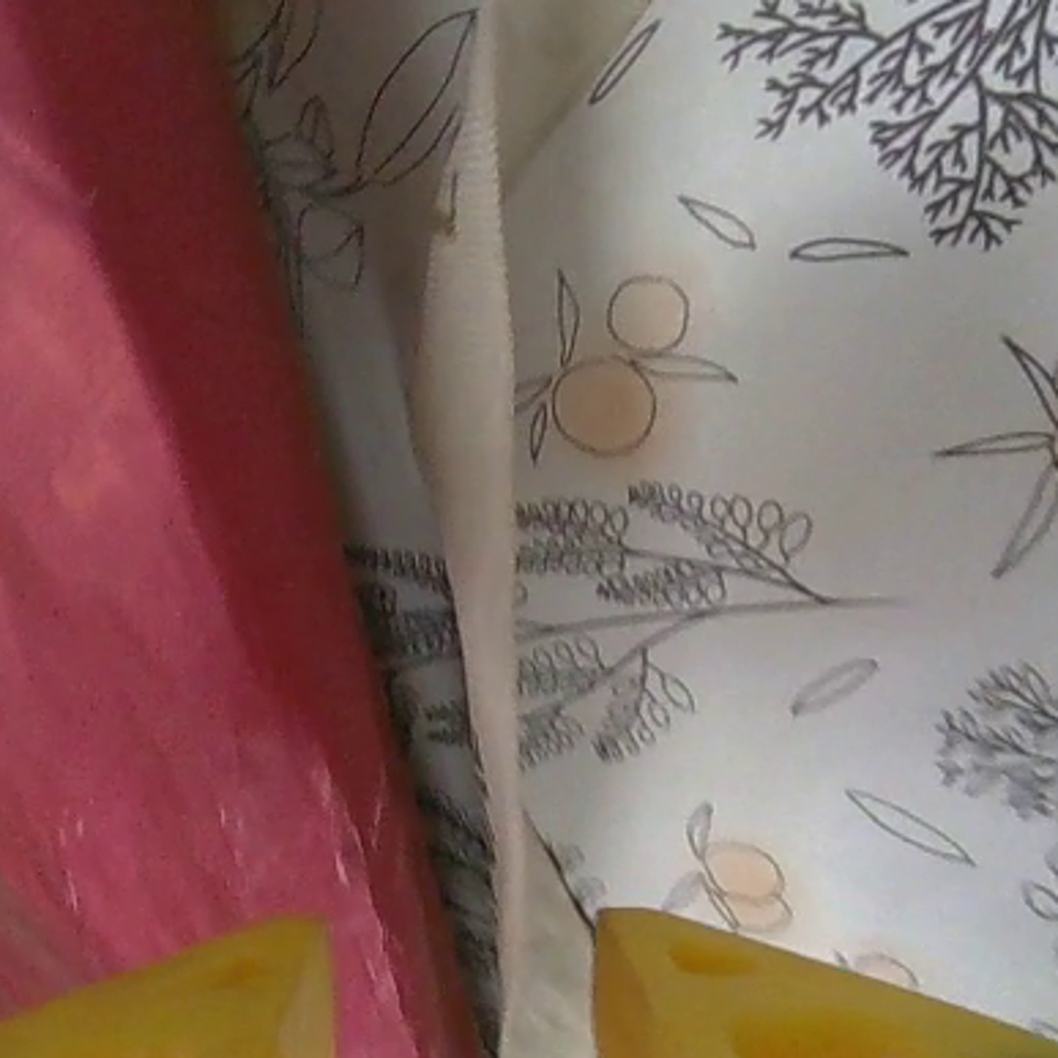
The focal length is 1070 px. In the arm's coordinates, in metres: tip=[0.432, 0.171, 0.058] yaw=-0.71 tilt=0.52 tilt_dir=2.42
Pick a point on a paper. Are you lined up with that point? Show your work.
Paper: at (914, 285)
Going straight down, the gripper lands at: (639, 718)
Offset right in the picture ~ 0.023 m
Offset up in the picture ~ 0.053 m
Picture right, in the arm's axes = (cos(yaw), sin(yaw)) = (cos(-0.71), sin(-0.71)) = (0.758, -0.652)
Picture up, in the arm's axes = (-sin(yaw), cos(yaw)) = (0.652, 0.758)
Move = offset right * picture right + offset up * picture up = 0.023 * (0.758, -0.652) + 0.053 * (0.652, 0.758) = (0.052, 0.025) m
Target = tip + move = (0.432, 0.171) + (0.052, 0.025) = (0.484, 0.196) m
Length of the move = sqrt(0.052**2 + 0.025**2) = 0.058 m
Lined up (within 0.02 m)? 0.058 >= 0.02, so no
